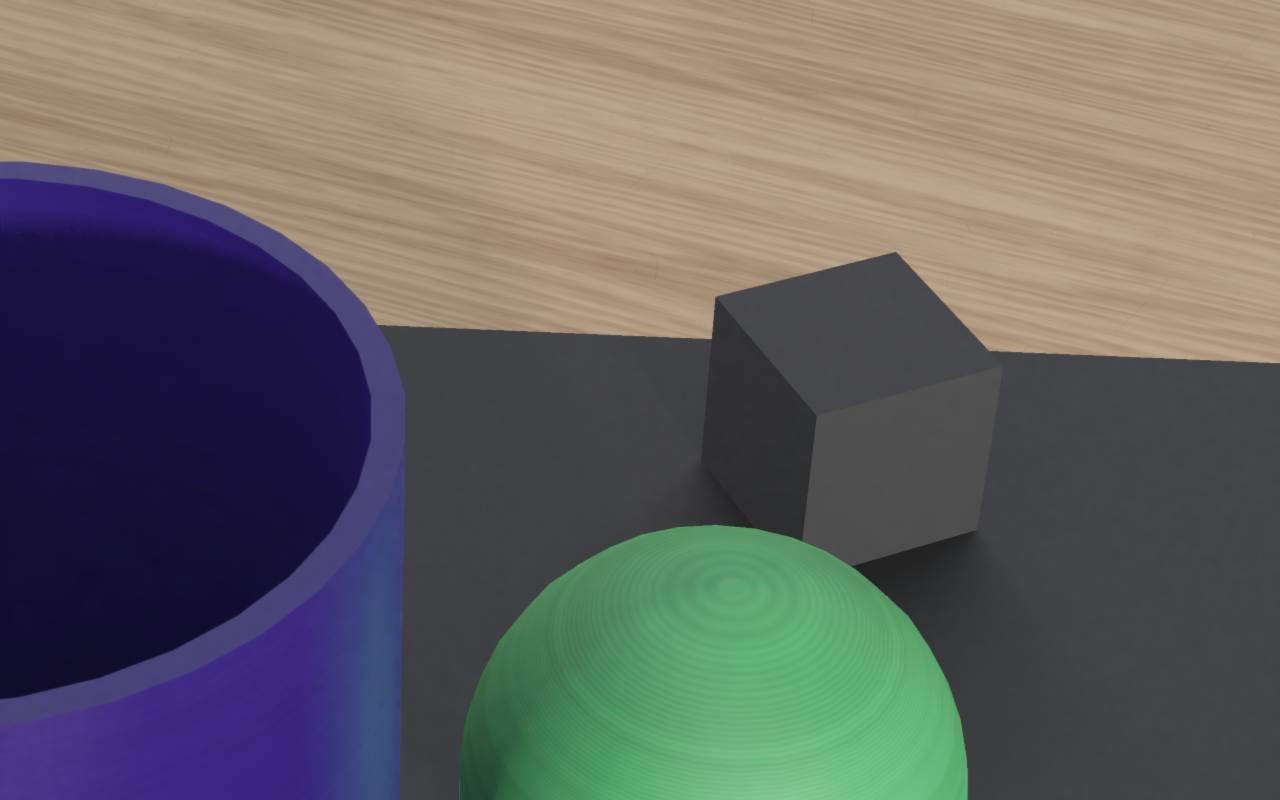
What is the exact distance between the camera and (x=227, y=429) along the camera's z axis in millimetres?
318

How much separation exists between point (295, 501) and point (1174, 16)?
971 millimetres

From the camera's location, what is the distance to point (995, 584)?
1.416 feet

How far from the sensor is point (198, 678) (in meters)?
0.26

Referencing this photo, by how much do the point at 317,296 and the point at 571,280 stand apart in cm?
78.5

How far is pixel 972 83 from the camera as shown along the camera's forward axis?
119.5 cm

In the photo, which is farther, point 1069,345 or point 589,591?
point 1069,345

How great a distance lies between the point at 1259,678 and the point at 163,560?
0.16 metres

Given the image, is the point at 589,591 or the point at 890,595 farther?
the point at 890,595

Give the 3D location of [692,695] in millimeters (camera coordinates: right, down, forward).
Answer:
(5, 31, 333)

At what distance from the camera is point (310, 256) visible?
0.987 feet

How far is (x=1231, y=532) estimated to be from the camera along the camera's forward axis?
44.3cm

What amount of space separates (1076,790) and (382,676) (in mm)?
142

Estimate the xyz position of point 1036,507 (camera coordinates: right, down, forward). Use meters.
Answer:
(0.055, 0.015, 0.445)

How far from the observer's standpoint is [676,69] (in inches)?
46.89

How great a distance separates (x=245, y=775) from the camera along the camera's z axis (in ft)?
0.87

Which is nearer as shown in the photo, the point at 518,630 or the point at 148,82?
the point at 518,630

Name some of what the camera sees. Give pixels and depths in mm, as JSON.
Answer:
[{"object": "block", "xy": [850, 410], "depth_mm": 415}]
